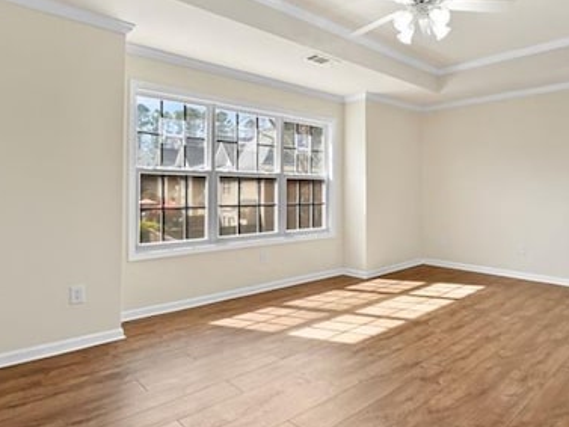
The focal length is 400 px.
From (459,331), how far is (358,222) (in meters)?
2.43

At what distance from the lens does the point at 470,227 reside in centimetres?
570

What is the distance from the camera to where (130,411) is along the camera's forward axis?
236cm

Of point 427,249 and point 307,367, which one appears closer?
point 307,367

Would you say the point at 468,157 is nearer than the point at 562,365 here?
No

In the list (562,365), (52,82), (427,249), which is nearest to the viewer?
(562,365)

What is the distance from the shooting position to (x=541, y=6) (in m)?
3.23

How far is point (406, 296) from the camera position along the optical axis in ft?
14.7

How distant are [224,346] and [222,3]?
263 centimetres

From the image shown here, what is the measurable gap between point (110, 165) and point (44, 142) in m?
0.46

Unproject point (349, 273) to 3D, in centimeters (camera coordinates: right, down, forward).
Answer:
(94, 85, 566)

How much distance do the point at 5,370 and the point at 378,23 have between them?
140 inches

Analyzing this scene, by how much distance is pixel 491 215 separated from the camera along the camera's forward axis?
5.44 meters

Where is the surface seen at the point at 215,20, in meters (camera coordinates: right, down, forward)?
(-0.52, -1.51, 3.18)

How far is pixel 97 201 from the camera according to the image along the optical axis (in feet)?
11.0

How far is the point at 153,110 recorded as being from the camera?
4.13 m

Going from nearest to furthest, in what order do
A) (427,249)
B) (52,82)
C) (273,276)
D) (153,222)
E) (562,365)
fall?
1. (562,365)
2. (52,82)
3. (153,222)
4. (273,276)
5. (427,249)

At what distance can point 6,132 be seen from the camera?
2.97 metres

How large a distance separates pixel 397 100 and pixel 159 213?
3.65 meters

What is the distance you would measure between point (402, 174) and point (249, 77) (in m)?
2.74

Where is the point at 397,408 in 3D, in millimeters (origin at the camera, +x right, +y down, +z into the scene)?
(638, 1077, 2218)

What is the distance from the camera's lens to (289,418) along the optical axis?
2.19 metres

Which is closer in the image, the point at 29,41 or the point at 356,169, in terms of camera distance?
the point at 29,41
